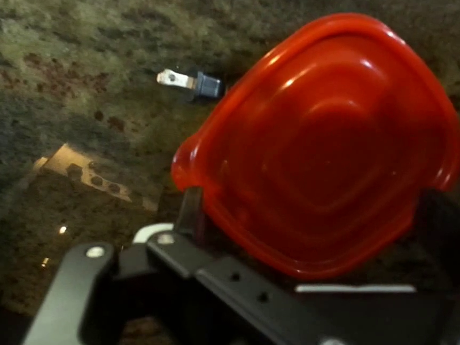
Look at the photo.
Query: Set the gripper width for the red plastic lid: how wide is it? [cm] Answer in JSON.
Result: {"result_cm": 15.5}
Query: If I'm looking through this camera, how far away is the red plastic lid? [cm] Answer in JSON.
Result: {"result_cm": 24.4}
